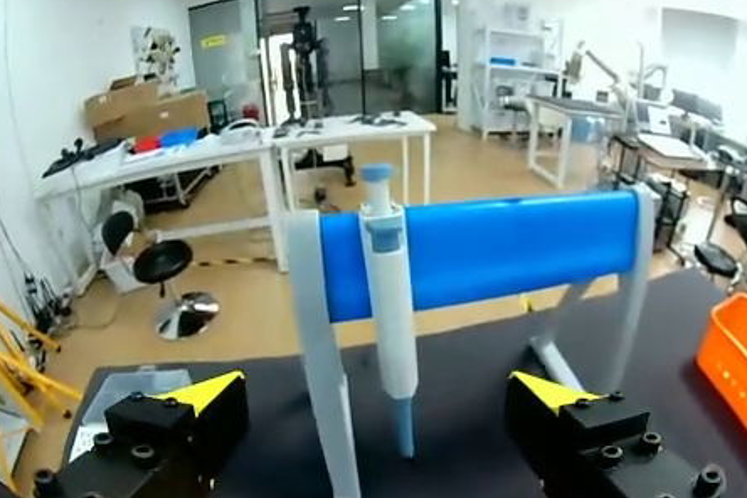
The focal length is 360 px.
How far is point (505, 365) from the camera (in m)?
0.431
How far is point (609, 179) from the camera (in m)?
2.483
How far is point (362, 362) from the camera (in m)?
0.452
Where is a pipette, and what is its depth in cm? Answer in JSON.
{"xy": [391, 300], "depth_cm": 19.9}
